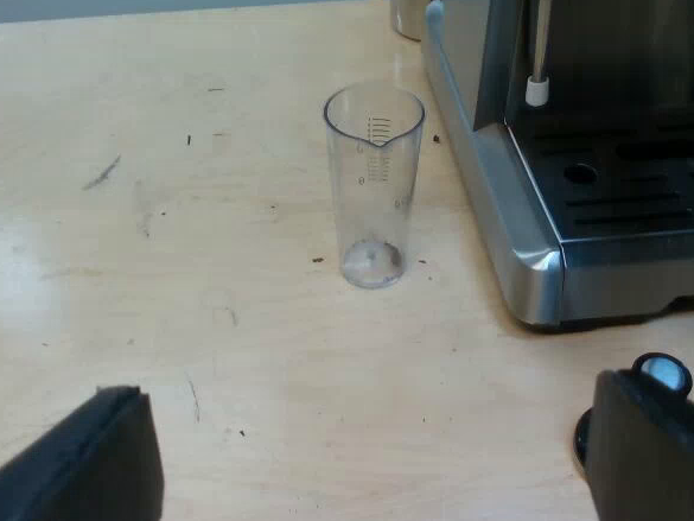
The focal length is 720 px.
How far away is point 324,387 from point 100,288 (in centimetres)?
15.5

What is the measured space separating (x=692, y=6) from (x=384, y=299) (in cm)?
24.1

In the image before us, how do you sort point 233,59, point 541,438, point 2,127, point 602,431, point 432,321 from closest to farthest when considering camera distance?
point 602,431, point 541,438, point 432,321, point 2,127, point 233,59

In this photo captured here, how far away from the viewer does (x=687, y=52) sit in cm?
43.1

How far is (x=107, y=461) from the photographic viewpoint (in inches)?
3.85

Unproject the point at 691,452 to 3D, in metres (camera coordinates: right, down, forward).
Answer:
(0.042, 0.023, 0.087)

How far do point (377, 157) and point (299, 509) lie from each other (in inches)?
6.80

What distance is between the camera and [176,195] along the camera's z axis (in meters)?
0.496

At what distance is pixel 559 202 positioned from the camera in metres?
0.399

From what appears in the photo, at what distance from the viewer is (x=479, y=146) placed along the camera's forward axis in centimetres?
44.7

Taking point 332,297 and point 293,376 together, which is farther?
point 332,297

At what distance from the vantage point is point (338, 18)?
0.671 metres

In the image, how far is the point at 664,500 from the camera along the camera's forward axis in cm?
9.4

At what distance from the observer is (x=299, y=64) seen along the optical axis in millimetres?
615

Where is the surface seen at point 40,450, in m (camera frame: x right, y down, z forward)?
(-0.039, 0.024, 0.093)

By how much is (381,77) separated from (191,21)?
19.7 cm

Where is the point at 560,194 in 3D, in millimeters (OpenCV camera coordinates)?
(120, -37, 404)

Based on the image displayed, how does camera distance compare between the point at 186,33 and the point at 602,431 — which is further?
the point at 186,33

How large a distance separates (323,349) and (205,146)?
21.1 centimetres

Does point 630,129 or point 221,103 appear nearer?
point 630,129

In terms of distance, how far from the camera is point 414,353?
1.306 ft

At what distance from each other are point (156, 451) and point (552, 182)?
13.24 inches

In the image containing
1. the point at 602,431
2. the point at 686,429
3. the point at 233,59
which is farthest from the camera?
the point at 233,59
